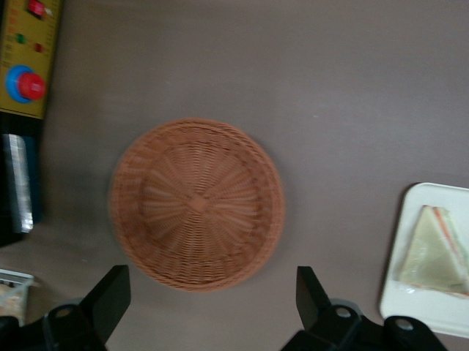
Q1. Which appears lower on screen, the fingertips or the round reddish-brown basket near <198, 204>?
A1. The fingertips.

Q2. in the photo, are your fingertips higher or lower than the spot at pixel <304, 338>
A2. Higher.

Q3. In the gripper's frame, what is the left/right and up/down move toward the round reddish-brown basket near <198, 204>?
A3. 2.2 inches left, then 2.0 inches down.

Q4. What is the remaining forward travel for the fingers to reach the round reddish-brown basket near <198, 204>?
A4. 13.8 inches.

